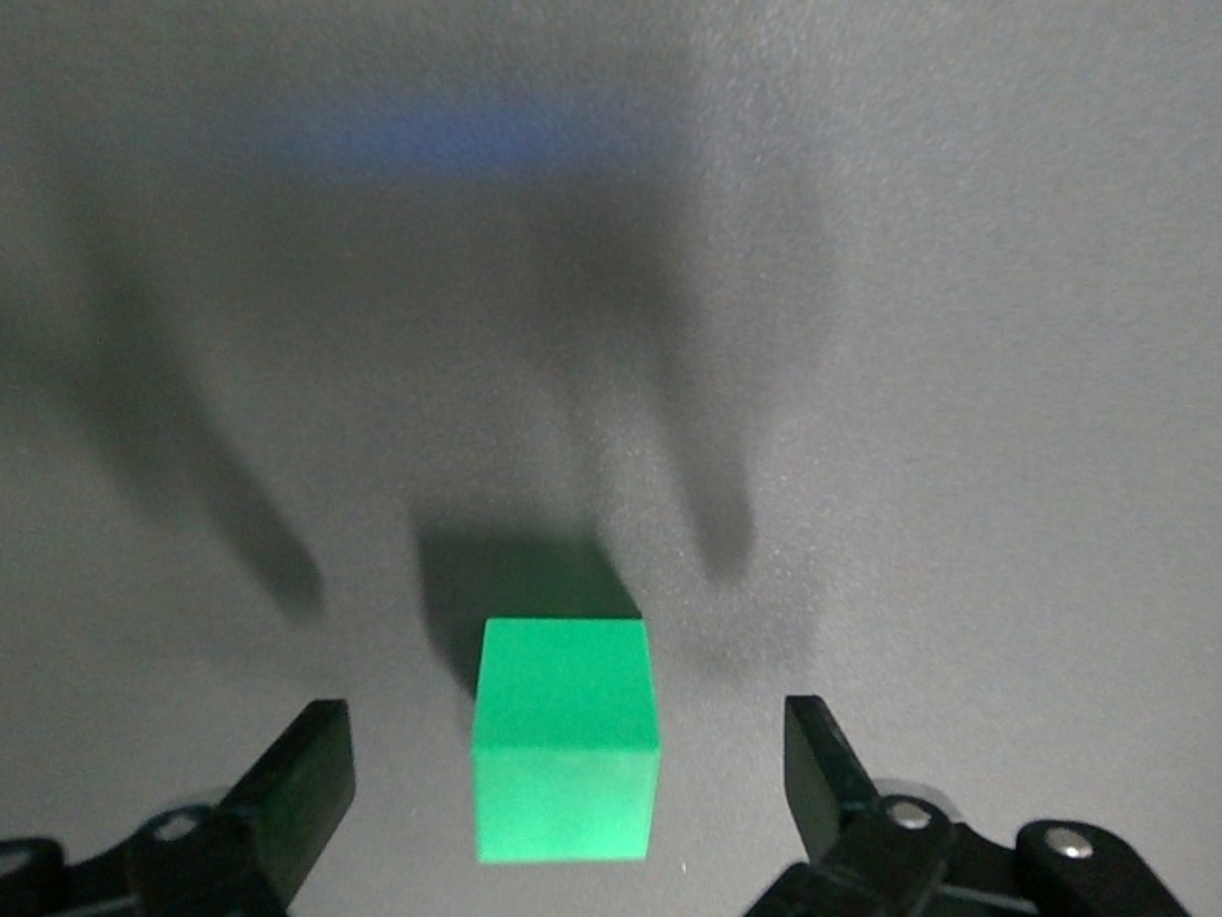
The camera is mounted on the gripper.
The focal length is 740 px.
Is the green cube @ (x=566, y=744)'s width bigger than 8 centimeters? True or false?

false

